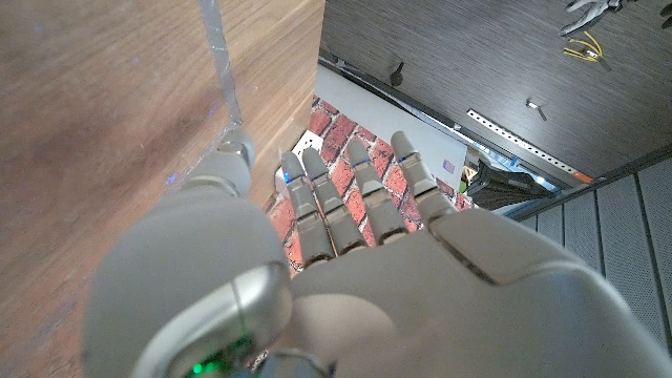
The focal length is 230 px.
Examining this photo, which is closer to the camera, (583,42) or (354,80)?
(583,42)

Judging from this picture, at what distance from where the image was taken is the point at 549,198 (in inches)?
67.11

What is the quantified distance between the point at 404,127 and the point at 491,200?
854mm

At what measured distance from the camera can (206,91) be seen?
0.22 m

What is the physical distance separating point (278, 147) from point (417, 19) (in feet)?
4.35

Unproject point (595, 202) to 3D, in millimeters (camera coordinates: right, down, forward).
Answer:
(1685, 42, 1487)

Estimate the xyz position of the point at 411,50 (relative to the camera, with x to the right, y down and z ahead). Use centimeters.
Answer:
(49.7, -82.0, 144.9)

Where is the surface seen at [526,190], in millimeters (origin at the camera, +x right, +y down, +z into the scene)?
(1407, -29, 1681)

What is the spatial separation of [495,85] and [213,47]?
1.65 m

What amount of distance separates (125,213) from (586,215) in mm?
2226

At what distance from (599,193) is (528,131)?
1.943ft

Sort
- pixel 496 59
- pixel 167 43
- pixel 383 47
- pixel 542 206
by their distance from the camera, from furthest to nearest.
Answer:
pixel 542 206, pixel 383 47, pixel 496 59, pixel 167 43

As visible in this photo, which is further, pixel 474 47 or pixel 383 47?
pixel 383 47

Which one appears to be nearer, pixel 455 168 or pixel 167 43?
pixel 167 43

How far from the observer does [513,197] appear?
1743mm

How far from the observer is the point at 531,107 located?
1.37m

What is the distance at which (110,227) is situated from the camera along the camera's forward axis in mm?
191

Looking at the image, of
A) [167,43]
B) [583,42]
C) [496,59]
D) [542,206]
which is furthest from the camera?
[542,206]

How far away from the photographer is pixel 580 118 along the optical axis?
1298mm

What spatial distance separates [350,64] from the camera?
172.1cm

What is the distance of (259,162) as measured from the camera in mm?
401

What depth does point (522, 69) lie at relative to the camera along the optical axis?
4.128 feet

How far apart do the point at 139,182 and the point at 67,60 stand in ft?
0.31
